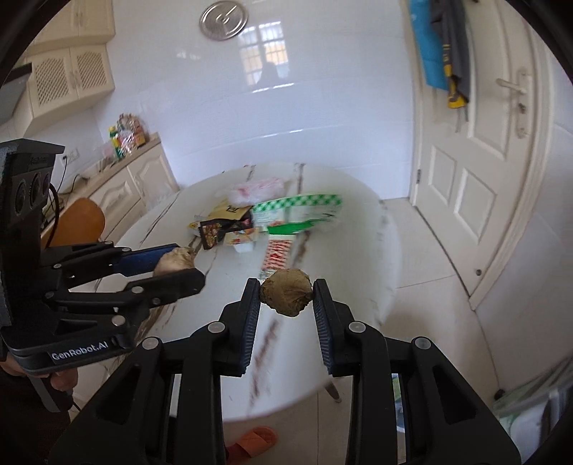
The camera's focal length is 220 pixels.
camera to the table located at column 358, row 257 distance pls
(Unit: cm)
Approximately 24.6 centimetres.
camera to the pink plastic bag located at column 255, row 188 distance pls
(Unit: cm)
Approximately 35.7 centimetres.
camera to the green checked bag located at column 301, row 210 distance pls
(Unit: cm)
Approximately 29.6 centimetres.
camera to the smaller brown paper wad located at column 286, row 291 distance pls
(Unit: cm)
Approximately 11.1 centimetres.
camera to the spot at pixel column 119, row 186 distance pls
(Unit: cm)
Approximately 88.6 centimetres.
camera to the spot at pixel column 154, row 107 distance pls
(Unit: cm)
Approximately 106.8 centimetres.
